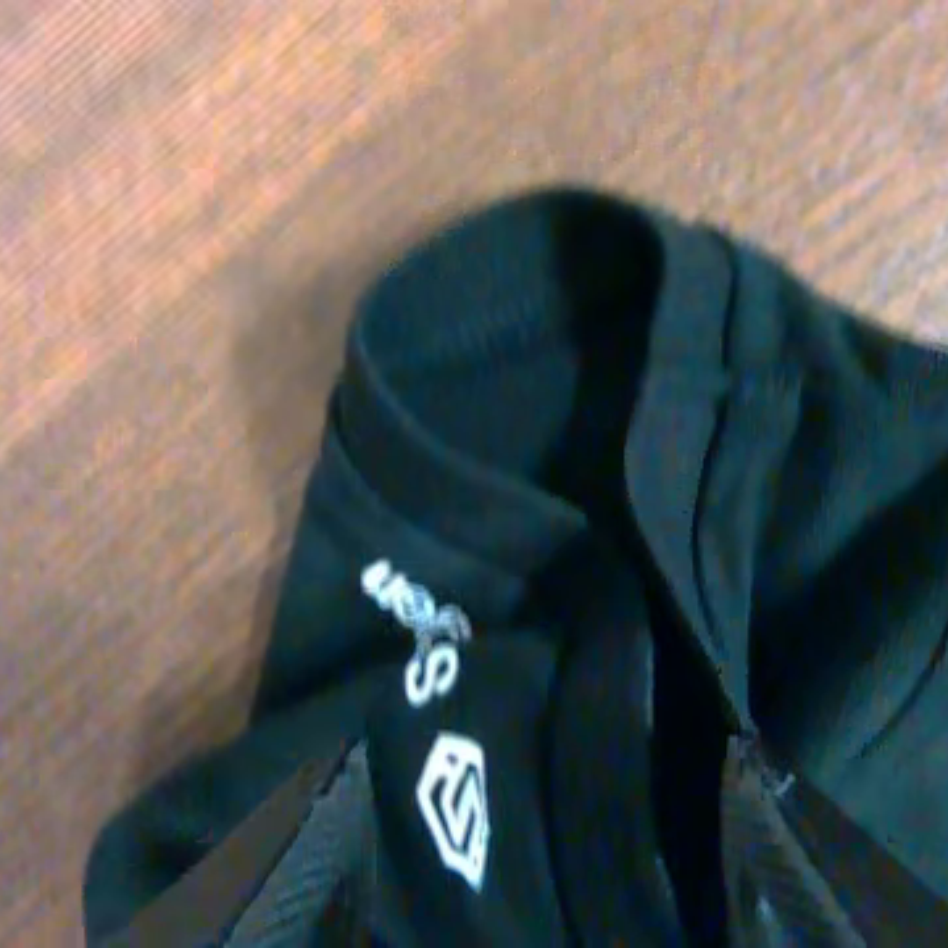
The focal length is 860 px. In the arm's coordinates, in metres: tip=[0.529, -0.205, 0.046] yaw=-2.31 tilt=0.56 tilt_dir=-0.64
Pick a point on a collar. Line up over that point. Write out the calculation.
Collar: at (501, 396)
Going straight down, the gripper lands at: (560, 723)
Gap right in the image ≈ -0.011 m
Gap up in the image ≈ 0.051 m
Image right, in the arm's axes = (cos(yaw), sin(yaw)) = (cos(-2.31), sin(-2.31)) = (-0.674, -0.739)
Image up, in the arm's axes = (-sin(yaw), cos(yaw)) = (0.739, -0.674)
Move = gap right × image right + gap up × image up = -0.011 × (-0.674, -0.739) + 0.051 × (0.739, -0.674) = (0.045, -0.026) m
Goal = tip + move = (0.529, -0.205) + (0.045, -0.026) = (0.574, -0.231) m
Distance to move = √(0.045² + (-0.026)²) = 0.052 m
Lined up already (within 0.02 m)? 0.052 ≥ 0.02, so no
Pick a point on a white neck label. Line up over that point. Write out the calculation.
White neck label: at (451, 801)
Going straight down, the gripper lands at: (560, 723)
Gap right in the image ≈ -0.017 m
Gap up in the image ≈ -0.013 m
Image right, in the arm's axes = (cos(yaw), sin(yaw)) = (cos(-2.31), sin(-2.31)) = (-0.674, -0.739)
Image up, in the arm's axes = (-sin(yaw), cos(yaw)) = (0.739, -0.674)
Move = gap right × image right + gap up × image up = -0.017 × (-0.674, -0.739) + (-0.013) × (0.739, -0.674) = (0.002, 0.021) m
Goal = tip + move = (0.529, -0.205) + (0.002, 0.021) = (0.531, -0.184) m
Distance to move = √(0.002² + 0.021²) = 0.021 m
Lined up already (within 0.02 m)? 0.021 ≥ 0.02, so no
